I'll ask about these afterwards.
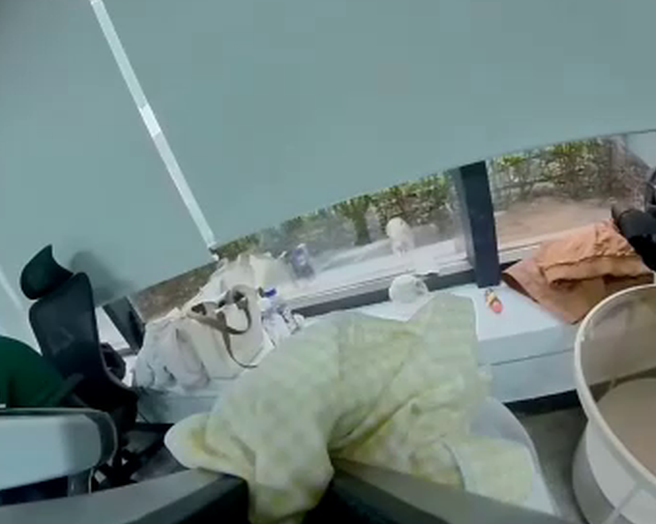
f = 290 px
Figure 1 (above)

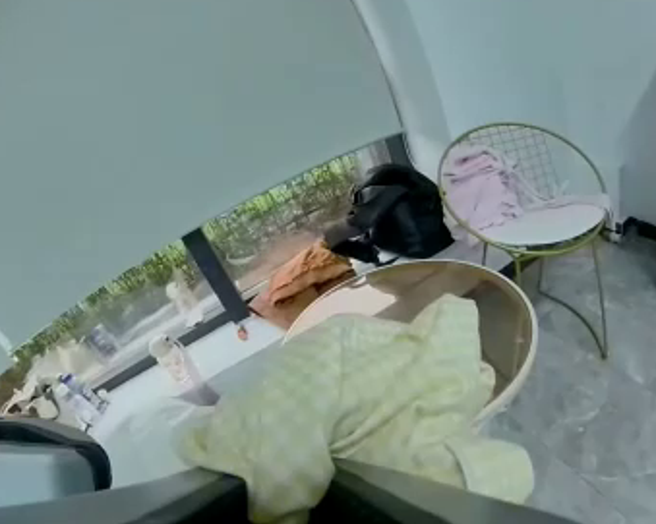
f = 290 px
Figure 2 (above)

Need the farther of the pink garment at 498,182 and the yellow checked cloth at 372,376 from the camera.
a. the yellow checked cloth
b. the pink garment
b
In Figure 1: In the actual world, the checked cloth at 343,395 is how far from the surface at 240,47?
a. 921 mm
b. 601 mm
a
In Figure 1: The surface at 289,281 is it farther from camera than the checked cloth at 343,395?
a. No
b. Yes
b
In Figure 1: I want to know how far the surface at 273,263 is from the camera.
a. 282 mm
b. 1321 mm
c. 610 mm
b
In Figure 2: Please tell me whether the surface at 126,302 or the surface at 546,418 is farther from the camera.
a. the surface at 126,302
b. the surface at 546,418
a
